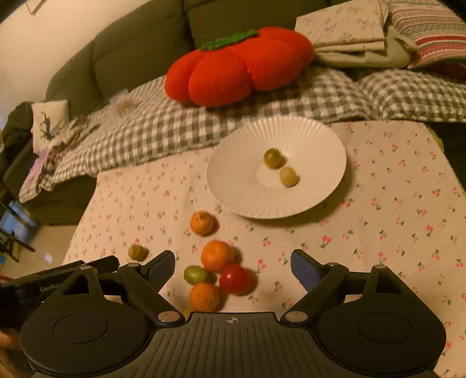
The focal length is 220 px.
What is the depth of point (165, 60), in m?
0.76
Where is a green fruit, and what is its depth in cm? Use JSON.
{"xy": [194, 274], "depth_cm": 25.6}
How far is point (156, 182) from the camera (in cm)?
43.4
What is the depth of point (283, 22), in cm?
57.4
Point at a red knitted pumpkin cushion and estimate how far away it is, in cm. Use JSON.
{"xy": [219, 74], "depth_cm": 35.1}
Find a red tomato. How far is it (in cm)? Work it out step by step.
Position in the image: (235, 281)
Edge pixels: (221, 271), (249, 289)
Apparent size = sqrt((249 - 221)**2 + (289 - 271)**2) = 33 px
Physical size ~ 3.8 cm
Depth = focal length * physical size / apparent size = 220 * 3.8 / 33 = 25.3 cm
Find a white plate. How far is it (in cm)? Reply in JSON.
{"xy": [241, 183], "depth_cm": 33.3}
